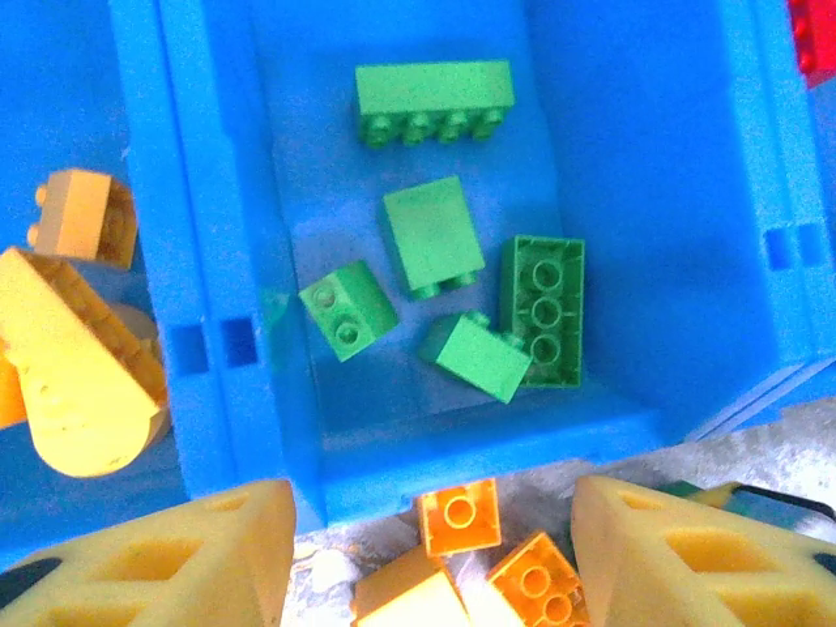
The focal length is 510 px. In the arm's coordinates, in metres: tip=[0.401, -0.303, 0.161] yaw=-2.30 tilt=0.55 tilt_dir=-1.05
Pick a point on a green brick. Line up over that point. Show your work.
Green brick: pixel (413, 103)
Where the gripper would land: (373, 417)
Offset right in the image ≈ 0.012 m
Offset up in the image ≈ 0.126 m
Image right, in the arm's axes = (cos(yaw), sin(yaw)) = (cos(-2.30), sin(-2.30)) = (-0.666, -0.746)
Image up, in the arm's axes = (-sin(yaw), cos(yaw)) = (0.746, -0.666)
Move = offset right × image right + offset up × image up = 0.012 × (-0.666, -0.746) + 0.126 × (0.746, -0.666) = (0.086, -0.093) m
New position = tip + move = (0.401, -0.303) + (0.086, -0.093) = (0.487, -0.396) m
Length of the move = √(0.086² + (-0.093)²) = 0.127 m
Lined up to begin with (within 0.02 m)? 0.127 ≥ 0.02, so no
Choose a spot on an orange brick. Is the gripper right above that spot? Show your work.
Orange brick: pixel (460, 516)
Where the gripper would land: (373, 417)
Offset right in the image ≈ 0.035 m
Offset up in the image ≈ -0.041 m
Image right, in the arm's axes = (cos(yaw), sin(yaw)) = (cos(-2.30), sin(-2.30)) = (-0.666, -0.746)
Image up, in the arm's axes = (-sin(yaw), cos(yaw)) = (0.746, -0.666)
Move = offset right × image right + offset up × image up = 0.035 × (-0.666, -0.746) + (-0.041) × (0.746, -0.666) = (-0.054, 0.001) m
New position = tip + move = (0.401, -0.303) + (-0.054, 0.001) = (0.347, -0.302) m
Length of the move = √((-0.054)² + 0.001²) = 0.054 m
Lined up (within 0.02 m)? 0.054 ≥ 0.02, so no
